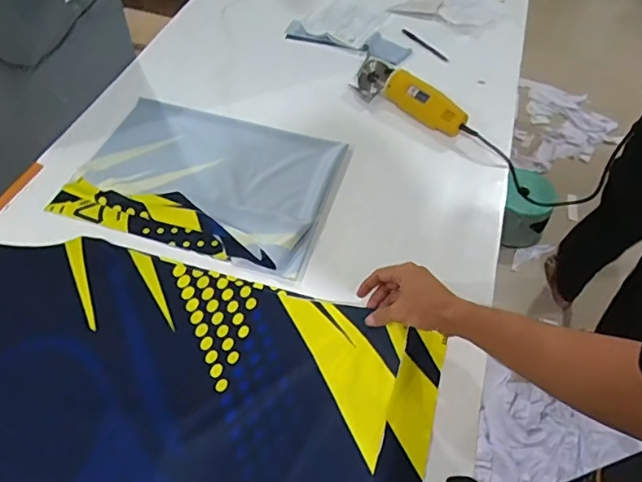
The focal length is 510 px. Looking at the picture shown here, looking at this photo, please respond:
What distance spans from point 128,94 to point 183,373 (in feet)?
2.032

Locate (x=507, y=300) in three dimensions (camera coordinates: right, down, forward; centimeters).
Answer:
(65.1, 20.7, 176.9)

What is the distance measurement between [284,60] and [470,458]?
2.917ft

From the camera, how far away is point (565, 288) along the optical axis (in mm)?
1538

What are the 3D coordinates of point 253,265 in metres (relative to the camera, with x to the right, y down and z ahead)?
(-0.099, 0.037, 0.746)

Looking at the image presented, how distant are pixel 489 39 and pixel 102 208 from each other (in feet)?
3.075

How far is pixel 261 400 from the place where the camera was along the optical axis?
0.620 m

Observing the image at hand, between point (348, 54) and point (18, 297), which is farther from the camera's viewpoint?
point (348, 54)

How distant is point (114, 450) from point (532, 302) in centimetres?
146.6

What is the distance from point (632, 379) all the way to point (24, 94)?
3.033ft

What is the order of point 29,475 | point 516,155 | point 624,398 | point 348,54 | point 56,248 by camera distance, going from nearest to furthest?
point 624,398 < point 29,475 < point 56,248 < point 348,54 < point 516,155

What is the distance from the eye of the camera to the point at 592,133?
6.938ft

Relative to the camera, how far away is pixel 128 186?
0.838 m

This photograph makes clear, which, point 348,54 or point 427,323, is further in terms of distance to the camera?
point 348,54

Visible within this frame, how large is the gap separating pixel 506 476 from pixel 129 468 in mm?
1059

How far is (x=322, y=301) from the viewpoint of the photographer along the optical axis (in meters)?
0.709

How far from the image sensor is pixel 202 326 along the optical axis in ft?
2.263

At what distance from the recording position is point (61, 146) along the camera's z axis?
90.0 cm

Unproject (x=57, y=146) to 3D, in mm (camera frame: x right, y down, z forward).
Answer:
(-469, -168, 901)

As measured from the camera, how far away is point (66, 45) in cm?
87.1

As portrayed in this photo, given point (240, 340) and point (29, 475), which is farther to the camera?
point (240, 340)

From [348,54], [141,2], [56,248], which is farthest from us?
[141,2]

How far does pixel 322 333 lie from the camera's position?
671 millimetres
